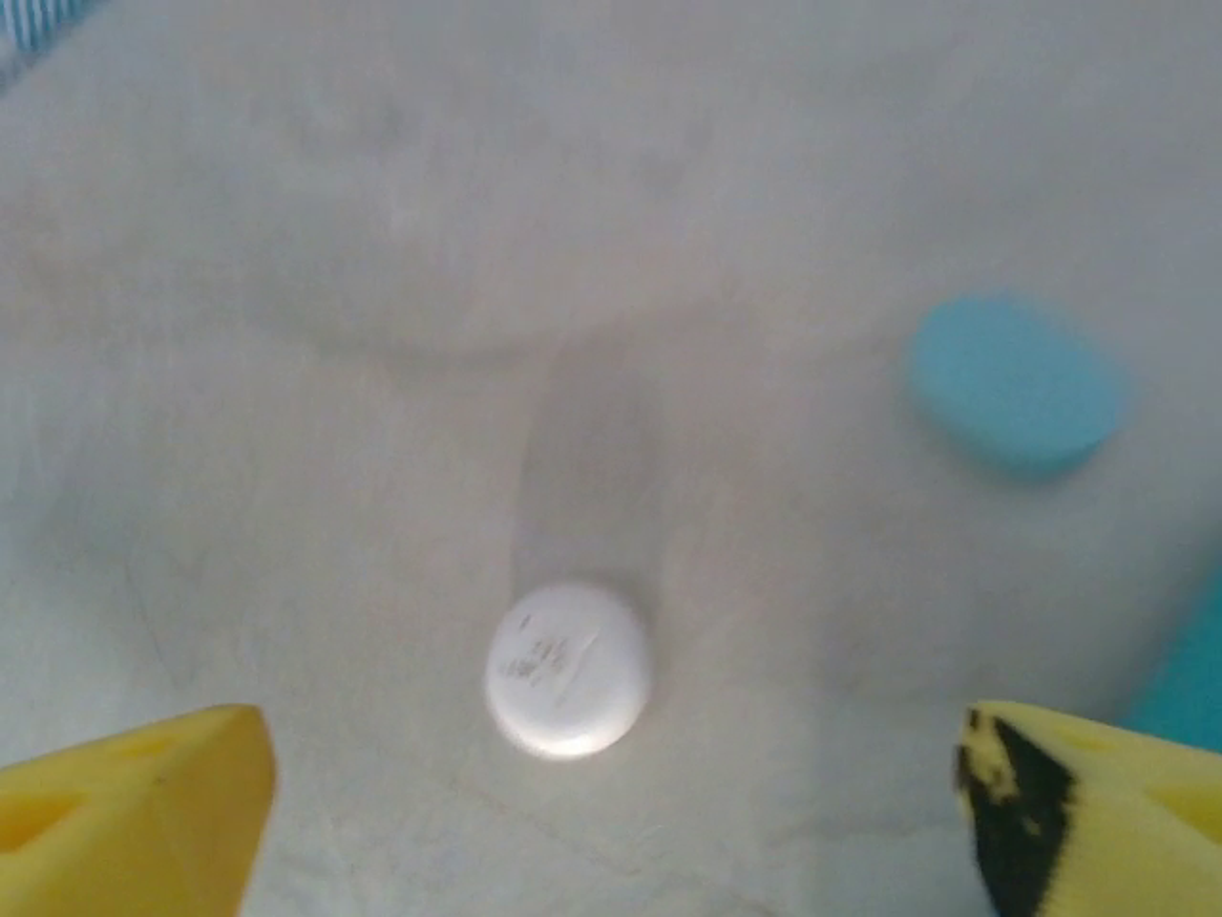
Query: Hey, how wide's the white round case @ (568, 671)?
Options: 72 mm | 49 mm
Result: 49 mm
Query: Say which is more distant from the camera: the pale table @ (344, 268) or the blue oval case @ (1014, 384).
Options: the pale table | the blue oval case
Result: the pale table
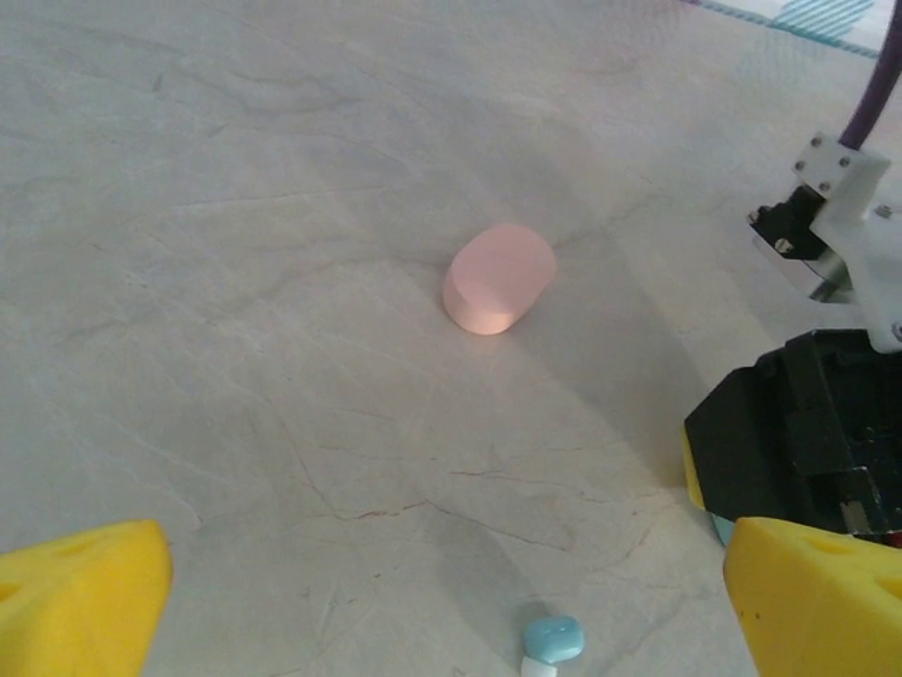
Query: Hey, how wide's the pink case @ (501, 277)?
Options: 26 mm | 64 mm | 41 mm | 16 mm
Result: 41 mm
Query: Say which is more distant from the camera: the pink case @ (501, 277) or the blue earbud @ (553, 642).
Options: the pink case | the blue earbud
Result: the pink case
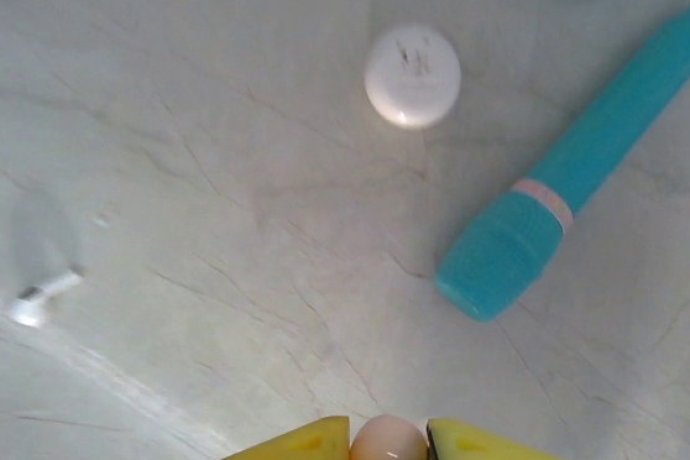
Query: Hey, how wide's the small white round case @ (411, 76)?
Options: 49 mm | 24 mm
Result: 49 mm
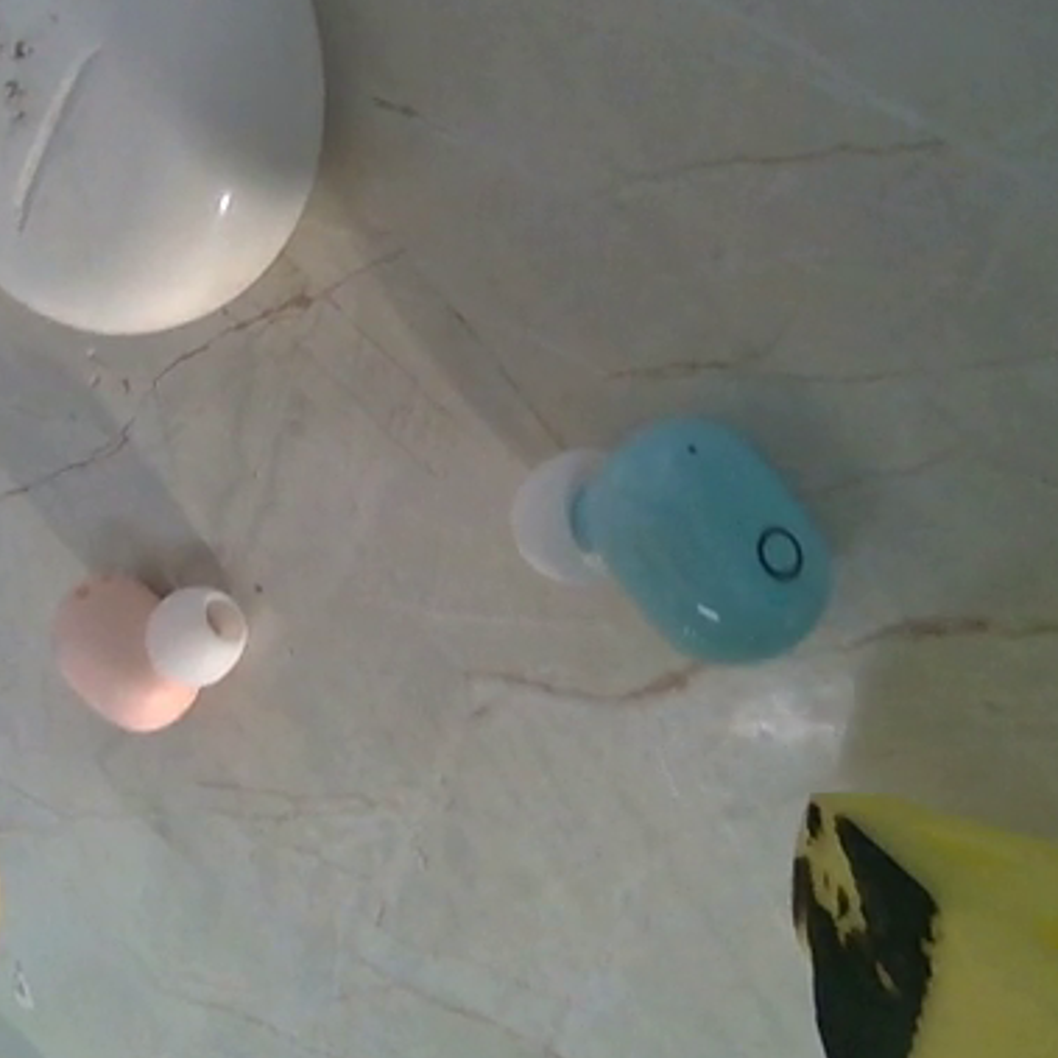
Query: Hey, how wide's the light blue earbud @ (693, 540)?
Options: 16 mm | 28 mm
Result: 16 mm
